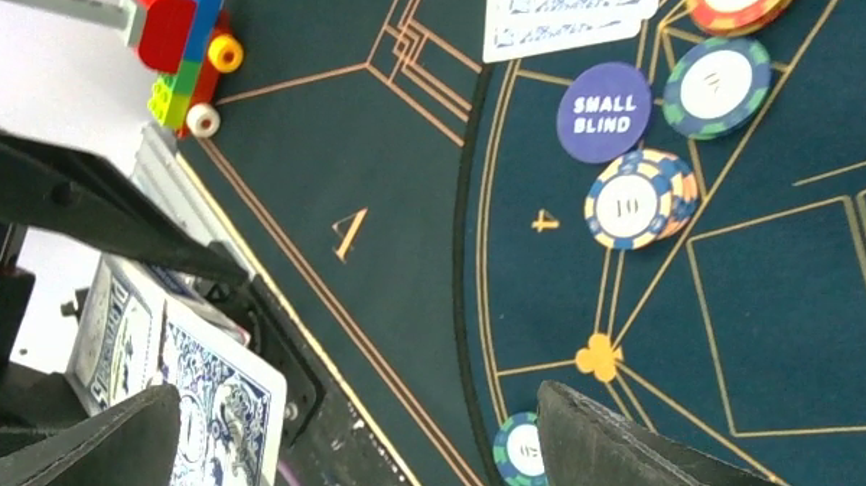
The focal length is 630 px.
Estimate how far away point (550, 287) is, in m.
0.333
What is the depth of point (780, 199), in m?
0.253
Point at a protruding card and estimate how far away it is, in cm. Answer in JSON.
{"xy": [218, 454], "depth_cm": 15.8}
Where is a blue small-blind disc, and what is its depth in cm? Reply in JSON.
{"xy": [605, 111], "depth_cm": 30.1}
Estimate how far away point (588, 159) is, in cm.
30.9
